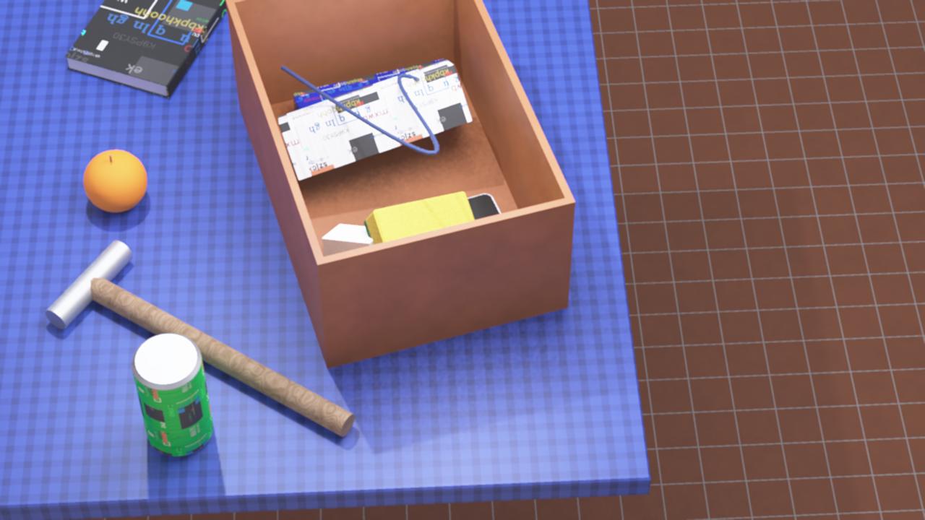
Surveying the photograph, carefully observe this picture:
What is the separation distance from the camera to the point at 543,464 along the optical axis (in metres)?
1.93

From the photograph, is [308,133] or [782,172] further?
[782,172]

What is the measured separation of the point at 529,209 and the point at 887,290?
1211mm

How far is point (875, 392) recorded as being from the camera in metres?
2.86

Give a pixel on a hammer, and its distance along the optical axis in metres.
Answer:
[209, 347], 1.991 metres

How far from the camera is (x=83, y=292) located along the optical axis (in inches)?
80.17

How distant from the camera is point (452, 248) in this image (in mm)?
1918

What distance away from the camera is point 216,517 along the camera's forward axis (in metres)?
2.73

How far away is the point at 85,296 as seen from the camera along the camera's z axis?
2037 millimetres

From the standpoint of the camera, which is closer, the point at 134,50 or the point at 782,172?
the point at 134,50

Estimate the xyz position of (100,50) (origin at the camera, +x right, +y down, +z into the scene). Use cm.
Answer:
(-41.5, -24.1, 226.0)

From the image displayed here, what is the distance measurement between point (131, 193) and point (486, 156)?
0.39 meters

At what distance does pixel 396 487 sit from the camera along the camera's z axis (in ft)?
6.29

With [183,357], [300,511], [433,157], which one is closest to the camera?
[183,357]

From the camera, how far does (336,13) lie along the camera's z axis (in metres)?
2.15

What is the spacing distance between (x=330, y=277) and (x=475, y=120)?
39.3 cm

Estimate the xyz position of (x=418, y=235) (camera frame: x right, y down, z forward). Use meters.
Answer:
(-0.042, -0.023, 1.895)

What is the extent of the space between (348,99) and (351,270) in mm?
274
